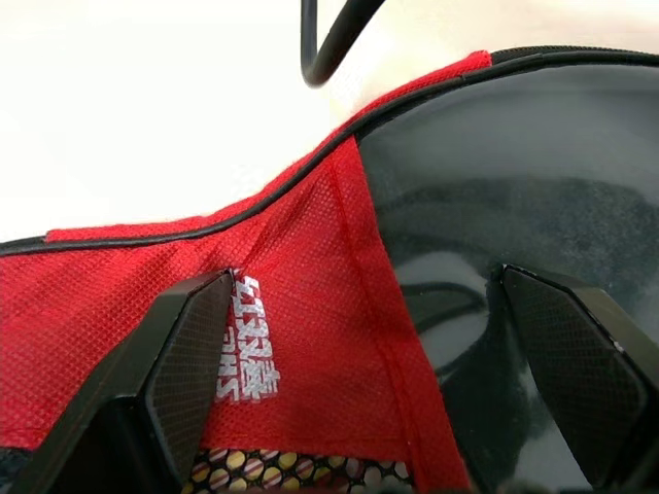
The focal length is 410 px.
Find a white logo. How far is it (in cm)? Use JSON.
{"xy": [253, 339], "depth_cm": 9.5}
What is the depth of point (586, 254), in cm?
10.8
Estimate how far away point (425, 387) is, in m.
0.090
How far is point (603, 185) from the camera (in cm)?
11.2
